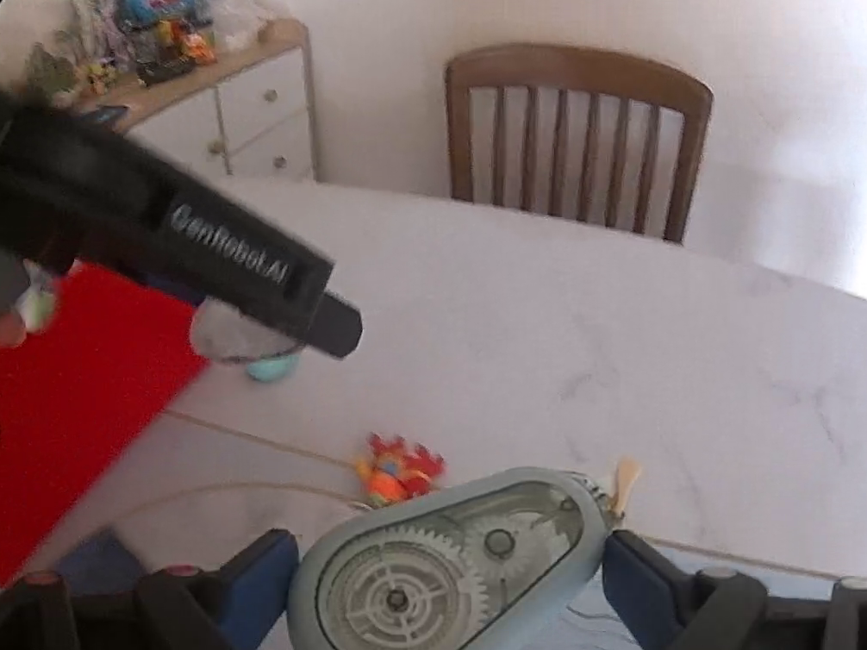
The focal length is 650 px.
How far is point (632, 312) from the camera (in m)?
0.421
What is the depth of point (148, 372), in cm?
32.9
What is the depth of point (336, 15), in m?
1.072
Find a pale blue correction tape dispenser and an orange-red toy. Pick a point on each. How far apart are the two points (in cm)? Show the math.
Pale blue correction tape dispenser: pixel (443, 597), depth ≈ 12.8 cm
Orange-red toy: pixel (400, 472), depth ≈ 30.1 cm
Gap in the image plane ≈ 2.4 cm
Depth gap = 30.1 - 12.8 = 17.3 cm
Distance = √(gap in the image plane² + depth gap²) = √(2.4² + 17.3²) = 17.5 cm
